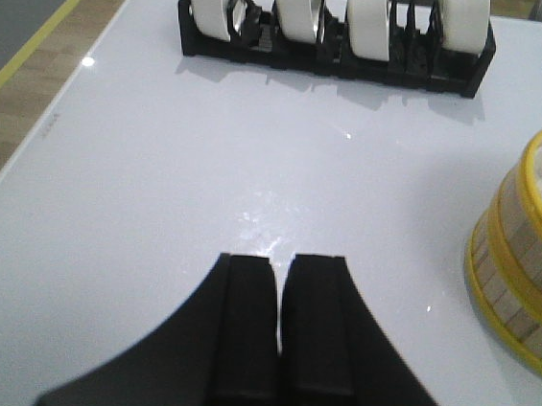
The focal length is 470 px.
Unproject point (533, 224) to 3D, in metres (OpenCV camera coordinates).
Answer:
(0.194, 0.016, 0.347)

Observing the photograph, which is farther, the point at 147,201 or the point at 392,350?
the point at 147,201

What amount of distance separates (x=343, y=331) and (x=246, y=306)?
20mm

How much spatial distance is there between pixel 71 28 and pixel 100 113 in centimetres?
183.2

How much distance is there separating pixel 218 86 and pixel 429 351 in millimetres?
406

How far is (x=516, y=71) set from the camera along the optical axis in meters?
0.671

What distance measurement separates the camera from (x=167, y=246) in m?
0.458

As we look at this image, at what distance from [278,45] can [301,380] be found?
0.614 m

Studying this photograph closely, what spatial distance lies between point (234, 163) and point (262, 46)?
0.218 meters

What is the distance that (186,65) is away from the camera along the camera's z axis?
0.642 m

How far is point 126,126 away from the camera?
560 millimetres

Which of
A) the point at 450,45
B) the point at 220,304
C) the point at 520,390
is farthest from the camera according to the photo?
the point at 450,45

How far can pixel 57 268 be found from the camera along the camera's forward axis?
0.438 m

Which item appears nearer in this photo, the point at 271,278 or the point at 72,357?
the point at 271,278

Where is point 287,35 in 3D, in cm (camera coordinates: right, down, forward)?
(2.2, -22.6, 62.8)

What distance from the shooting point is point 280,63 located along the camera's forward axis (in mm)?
640

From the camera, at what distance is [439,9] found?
60.9 centimetres

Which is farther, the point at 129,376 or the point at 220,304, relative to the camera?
the point at 220,304

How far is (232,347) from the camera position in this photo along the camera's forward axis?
0.271 feet

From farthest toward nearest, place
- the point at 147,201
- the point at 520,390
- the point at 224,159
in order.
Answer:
1. the point at 224,159
2. the point at 147,201
3. the point at 520,390

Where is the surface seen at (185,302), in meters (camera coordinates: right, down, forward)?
(-0.016, 0.019, 0.092)

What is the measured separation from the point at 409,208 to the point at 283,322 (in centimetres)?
43.0

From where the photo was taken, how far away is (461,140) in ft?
1.884
